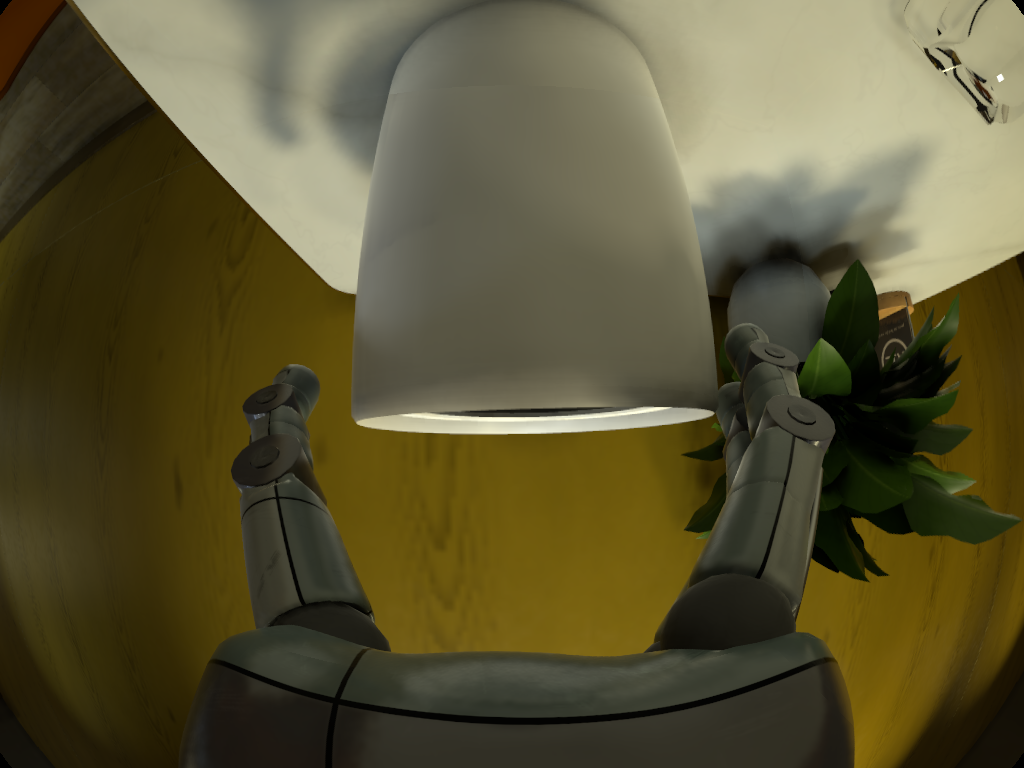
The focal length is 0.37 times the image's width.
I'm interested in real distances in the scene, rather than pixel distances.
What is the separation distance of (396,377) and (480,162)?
2.13 inches

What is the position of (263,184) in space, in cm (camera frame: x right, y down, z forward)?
(-16.2, -13.0, 18.7)

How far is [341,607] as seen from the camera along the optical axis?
50 mm

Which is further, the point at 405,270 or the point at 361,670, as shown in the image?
the point at 405,270

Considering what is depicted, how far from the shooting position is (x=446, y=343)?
76 mm

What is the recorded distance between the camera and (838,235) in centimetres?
22.9

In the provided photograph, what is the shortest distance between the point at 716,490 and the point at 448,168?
327 mm

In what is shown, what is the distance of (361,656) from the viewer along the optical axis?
3.4cm

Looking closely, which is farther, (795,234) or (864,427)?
(795,234)

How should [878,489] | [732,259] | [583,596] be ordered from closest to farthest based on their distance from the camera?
[878,489]
[732,259]
[583,596]

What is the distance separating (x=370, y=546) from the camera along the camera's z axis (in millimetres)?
351

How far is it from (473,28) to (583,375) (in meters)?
0.127

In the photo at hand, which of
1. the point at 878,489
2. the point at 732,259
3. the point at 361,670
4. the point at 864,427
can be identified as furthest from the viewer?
the point at 732,259

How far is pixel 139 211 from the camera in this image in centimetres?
42.9

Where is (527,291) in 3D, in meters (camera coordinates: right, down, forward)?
(0.003, -0.018, 0.073)

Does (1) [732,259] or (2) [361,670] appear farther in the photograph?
(1) [732,259]

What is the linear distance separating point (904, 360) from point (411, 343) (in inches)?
12.59

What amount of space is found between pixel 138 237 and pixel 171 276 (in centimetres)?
19.3

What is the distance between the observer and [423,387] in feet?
0.251

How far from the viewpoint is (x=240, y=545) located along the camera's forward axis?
0.344 meters

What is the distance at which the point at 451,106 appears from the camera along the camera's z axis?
0.086 metres

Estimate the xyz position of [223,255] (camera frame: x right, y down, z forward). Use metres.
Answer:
(-0.407, -0.181, 0.407)

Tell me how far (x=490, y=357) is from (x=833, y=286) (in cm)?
47.5
